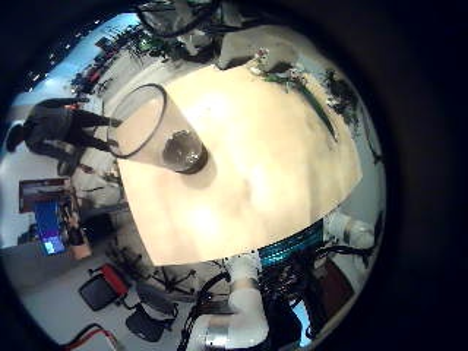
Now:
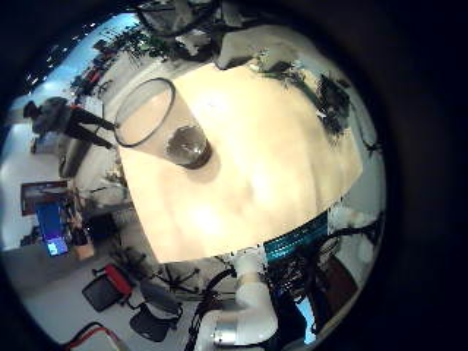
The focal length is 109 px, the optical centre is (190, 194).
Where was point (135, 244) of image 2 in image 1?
[131, 245]
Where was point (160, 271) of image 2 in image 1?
[155, 271]
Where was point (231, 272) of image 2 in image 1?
[226, 276]
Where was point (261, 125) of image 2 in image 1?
[259, 130]
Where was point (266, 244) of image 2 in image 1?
[261, 250]
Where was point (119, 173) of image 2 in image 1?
[116, 173]
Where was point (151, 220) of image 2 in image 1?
[147, 223]
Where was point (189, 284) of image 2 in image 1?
[185, 285]
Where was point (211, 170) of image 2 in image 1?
[207, 175]
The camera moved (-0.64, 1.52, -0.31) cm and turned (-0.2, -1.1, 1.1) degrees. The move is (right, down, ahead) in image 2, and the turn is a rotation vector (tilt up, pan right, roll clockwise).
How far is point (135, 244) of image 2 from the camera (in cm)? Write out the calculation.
Same point in image 1: (131, 245)
Lens distortion: too large to triangulate
Estimated depth ≈ 152.1 cm
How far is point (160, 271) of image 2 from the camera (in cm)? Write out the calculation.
Same point in image 1: (155, 271)
Lens distortion: too large to triangulate
Estimated depth ≈ 139.3 cm
